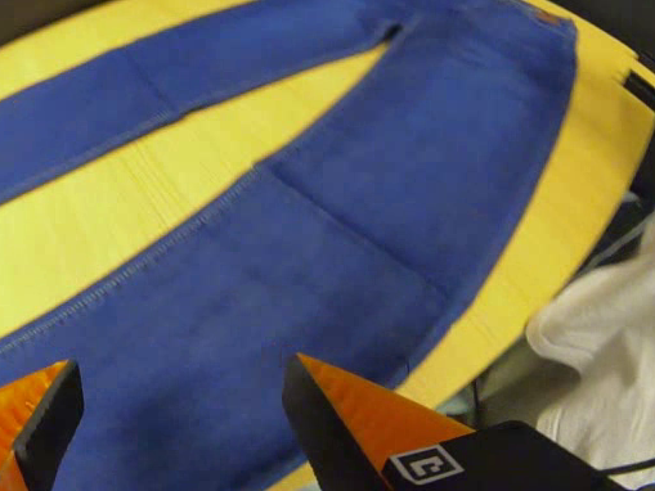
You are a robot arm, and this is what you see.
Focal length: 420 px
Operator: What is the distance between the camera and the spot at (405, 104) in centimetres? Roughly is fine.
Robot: I'd estimate 37 cm.
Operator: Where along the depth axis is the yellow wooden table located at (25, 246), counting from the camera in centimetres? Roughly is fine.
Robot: 25 cm.
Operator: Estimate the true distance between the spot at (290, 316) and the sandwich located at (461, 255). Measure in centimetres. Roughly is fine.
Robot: This photo doesn't show any sandwich.
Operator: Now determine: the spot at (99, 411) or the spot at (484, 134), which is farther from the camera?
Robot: The spot at (484, 134), it's more distant.
